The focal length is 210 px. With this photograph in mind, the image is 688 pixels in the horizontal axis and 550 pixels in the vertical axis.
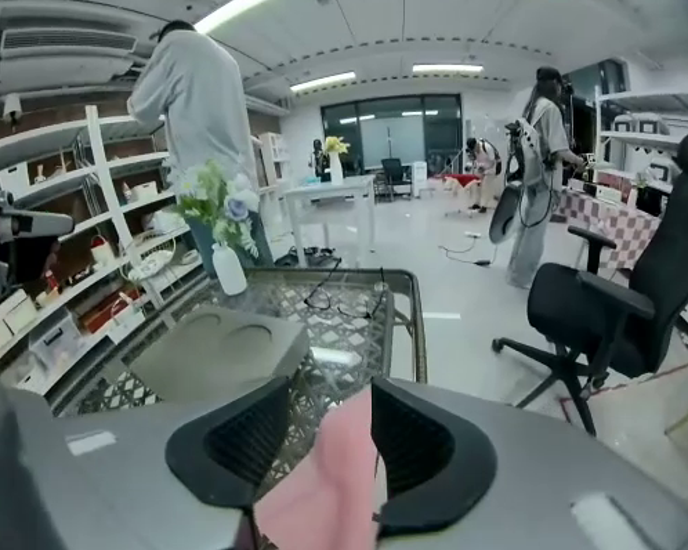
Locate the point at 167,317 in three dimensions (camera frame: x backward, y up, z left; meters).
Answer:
(-0.422, -0.109, 0.444)

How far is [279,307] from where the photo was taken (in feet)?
1.406

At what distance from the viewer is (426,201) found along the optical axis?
4.246 m

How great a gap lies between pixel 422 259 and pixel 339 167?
1.126 m

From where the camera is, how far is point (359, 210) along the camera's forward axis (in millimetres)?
1379

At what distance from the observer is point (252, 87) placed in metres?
2.846

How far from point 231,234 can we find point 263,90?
5.041 metres

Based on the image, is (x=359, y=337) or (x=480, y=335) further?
(x=480, y=335)

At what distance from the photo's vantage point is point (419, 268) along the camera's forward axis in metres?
1.818

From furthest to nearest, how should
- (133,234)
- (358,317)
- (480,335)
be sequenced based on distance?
(133,234) > (480,335) > (358,317)

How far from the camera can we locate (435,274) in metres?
1.703

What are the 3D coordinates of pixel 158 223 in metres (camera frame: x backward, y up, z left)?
(-1.610, 0.525, 1.852)

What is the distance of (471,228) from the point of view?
2580 millimetres

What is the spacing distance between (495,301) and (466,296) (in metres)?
0.209

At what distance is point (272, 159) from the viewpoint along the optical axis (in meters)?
4.162

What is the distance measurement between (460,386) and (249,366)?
3.240 feet

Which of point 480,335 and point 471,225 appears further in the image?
point 471,225

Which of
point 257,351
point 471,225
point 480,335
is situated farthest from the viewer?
point 471,225

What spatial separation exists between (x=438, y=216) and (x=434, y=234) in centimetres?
90.6

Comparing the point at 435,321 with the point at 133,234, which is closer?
the point at 435,321

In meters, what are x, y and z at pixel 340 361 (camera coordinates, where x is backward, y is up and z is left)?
(-0.304, -0.131, 0.004)

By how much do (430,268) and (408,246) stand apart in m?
0.532

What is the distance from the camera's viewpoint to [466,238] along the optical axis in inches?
91.02
